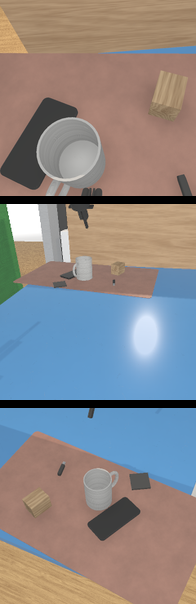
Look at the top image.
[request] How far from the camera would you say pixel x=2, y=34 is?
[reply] 158.8 cm
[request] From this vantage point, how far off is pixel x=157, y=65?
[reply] 42.2 cm
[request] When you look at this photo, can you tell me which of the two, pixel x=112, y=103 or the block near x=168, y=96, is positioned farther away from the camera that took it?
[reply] pixel x=112, y=103
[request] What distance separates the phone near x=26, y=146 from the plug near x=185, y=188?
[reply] 25.8 cm
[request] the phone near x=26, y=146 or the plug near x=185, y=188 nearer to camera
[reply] the plug
